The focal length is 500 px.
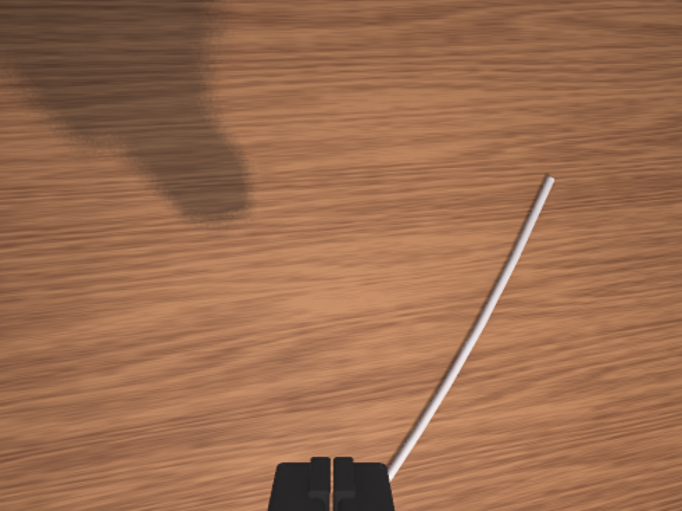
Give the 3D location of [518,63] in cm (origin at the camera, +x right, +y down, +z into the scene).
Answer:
(11.3, -12.2, 32.0)

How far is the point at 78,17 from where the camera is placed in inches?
10.59

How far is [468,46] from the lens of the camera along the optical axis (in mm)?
314

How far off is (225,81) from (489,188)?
0.168 metres

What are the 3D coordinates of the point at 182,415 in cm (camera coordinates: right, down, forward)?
(-8.5, 8.6, 26.6)

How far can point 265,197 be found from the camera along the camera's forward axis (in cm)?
28.3

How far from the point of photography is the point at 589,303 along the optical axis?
1.050 feet

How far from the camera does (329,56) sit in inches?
11.62

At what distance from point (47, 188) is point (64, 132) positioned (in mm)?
30

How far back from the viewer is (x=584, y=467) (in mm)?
312

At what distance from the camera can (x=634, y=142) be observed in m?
0.334

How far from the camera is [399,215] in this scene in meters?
0.298

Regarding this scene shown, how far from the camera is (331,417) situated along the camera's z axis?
282 mm

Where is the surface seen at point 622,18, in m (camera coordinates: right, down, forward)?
(0.189, -0.159, 0.338)
